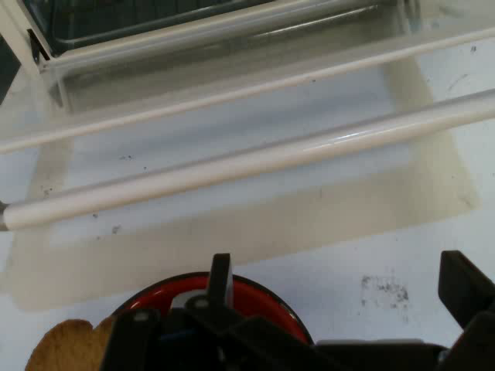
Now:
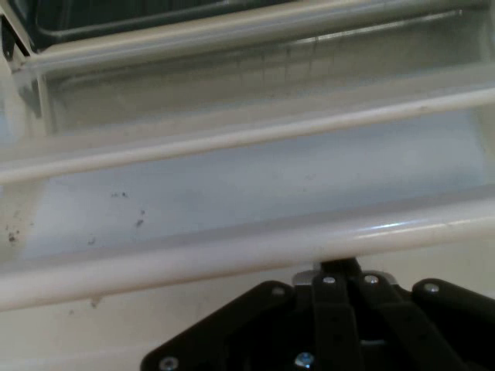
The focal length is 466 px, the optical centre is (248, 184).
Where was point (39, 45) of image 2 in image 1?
[56, 51]
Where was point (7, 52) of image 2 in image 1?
[35, 58]
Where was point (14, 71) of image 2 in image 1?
[41, 71]
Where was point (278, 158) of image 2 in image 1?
[244, 124]
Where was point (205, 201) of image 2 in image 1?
[191, 158]
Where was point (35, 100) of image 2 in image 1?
[57, 91]
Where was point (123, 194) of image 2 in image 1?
[129, 156]
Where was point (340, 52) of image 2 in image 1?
[288, 43]
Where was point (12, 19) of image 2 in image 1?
[37, 32]
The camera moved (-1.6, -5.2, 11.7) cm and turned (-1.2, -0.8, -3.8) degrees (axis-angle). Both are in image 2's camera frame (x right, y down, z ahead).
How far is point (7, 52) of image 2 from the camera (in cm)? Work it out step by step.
In image 1: (35, 58)
Lens distortion: small
Without the rotation = (35, 58) rotated by (1.2, 0.8, 3.8) degrees = (51, 35)
Parallax in x = 51 - 7 = 44 px
Pixels from centre = 51 - 248 = -197 px
Depth = (focal length * move right - pixels from centre * move ahead) / parallax = (466 * (-1.6) - (-197) * 11.7) / 44 = (-745.6 - (-2304.9)) / 44 = 1559.3 / 44 = 35.4 cm
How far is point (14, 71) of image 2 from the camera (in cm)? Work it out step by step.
In image 1: (41, 71)
Lens distortion: small
Without the rotation = (41, 71) rotated by (1.2, 0.8, 3.8) degrees = (56, 48)
Parallax in x = 56 - 14 = 42 px
Pixels from centre = 56 - 248 = -192 px
Depth = (focal length * move right - pixels from centre * move ahead) / parallax = (466 * (-1.6) - (-192) * 11.7) / 42 = (-745.6 - (-2246.4)) / 42 = 1500.8 / 42 = 35.7 cm
